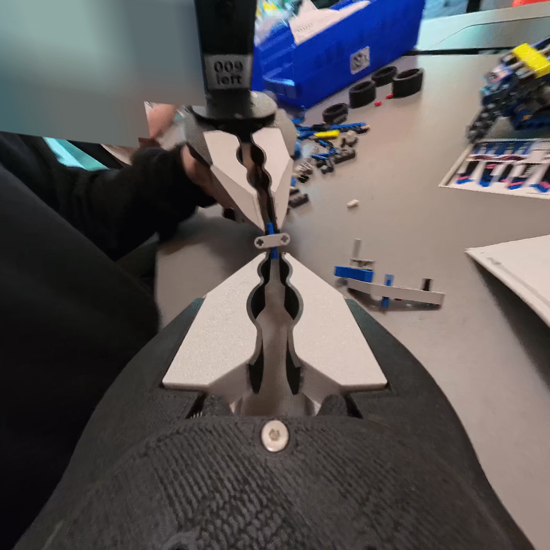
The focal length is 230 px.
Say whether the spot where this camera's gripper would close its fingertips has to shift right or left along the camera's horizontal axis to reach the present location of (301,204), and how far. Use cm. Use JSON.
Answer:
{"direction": "right", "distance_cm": 3.2}

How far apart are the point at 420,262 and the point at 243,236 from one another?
0.630ft

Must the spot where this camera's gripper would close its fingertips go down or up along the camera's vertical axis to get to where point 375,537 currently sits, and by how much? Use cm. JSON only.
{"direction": "down", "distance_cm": 5.7}

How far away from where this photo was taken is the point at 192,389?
2.48 inches

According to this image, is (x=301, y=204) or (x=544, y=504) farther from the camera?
(x=301, y=204)

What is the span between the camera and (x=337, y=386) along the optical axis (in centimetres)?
6.4

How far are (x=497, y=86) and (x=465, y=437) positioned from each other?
0.996ft

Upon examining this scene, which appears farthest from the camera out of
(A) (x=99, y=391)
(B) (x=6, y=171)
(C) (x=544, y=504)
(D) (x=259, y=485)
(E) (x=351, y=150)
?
(E) (x=351, y=150)

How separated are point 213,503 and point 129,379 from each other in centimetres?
4.0

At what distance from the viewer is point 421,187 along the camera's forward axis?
23.3cm

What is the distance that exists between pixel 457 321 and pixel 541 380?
0.043 metres

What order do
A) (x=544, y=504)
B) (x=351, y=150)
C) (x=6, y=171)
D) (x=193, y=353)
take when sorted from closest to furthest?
(x=193, y=353), (x=544, y=504), (x=6, y=171), (x=351, y=150)

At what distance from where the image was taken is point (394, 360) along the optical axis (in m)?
0.070

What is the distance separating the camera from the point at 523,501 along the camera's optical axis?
0.099 m

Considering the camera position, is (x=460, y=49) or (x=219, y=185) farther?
(x=460, y=49)

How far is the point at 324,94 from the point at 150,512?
2.020 feet

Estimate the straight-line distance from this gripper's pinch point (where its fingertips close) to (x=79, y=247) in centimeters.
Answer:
18.8

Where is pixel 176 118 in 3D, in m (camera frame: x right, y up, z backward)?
(-0.418, 0.666, -0.983)

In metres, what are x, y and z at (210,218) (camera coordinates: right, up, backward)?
(-0.096, 0.084, -0.347)

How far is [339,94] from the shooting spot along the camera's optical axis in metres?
0.472

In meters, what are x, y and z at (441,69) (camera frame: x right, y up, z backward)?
(0.272, 0.336, -0.377)

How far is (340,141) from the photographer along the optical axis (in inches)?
13.81

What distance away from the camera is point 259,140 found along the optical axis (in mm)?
182

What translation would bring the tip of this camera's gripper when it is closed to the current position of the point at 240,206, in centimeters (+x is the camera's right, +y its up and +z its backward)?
(-2.3, 3.2, -0.3)

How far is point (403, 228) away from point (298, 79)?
1.346 feet

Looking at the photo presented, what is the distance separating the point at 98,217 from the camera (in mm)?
318

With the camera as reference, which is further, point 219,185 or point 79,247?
point 79,247
